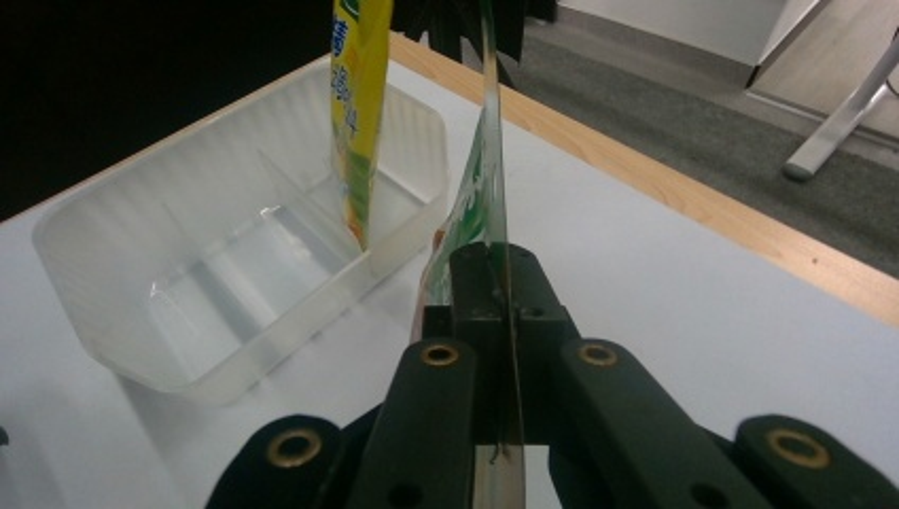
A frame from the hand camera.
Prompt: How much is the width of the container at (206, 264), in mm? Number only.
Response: 164

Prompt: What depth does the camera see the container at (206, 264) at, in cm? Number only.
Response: 35.9

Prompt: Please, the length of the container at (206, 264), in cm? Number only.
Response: 23.9

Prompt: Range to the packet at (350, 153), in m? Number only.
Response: 0.264

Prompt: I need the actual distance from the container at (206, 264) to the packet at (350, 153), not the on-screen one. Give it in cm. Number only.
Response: 17.6

